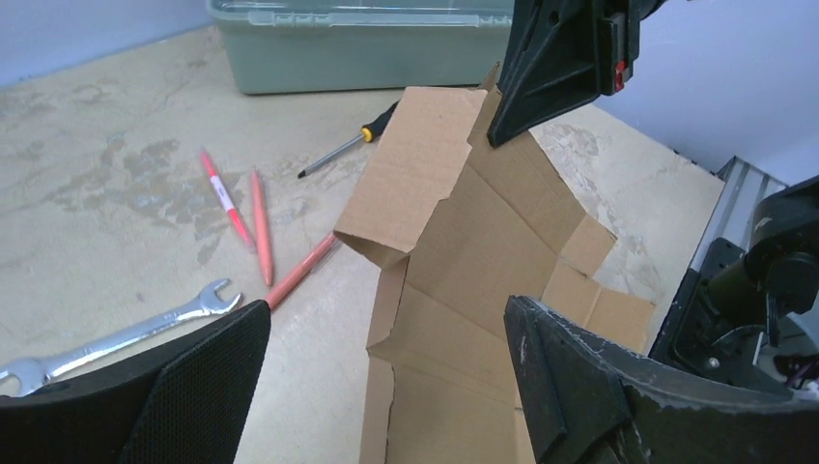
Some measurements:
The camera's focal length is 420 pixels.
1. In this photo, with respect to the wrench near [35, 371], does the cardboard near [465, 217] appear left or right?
right
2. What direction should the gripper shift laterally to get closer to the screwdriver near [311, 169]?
left
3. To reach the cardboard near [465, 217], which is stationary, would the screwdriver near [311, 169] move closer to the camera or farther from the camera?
closer
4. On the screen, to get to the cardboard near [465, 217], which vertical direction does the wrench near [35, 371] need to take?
up
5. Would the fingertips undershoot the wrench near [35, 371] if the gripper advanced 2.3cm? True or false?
true
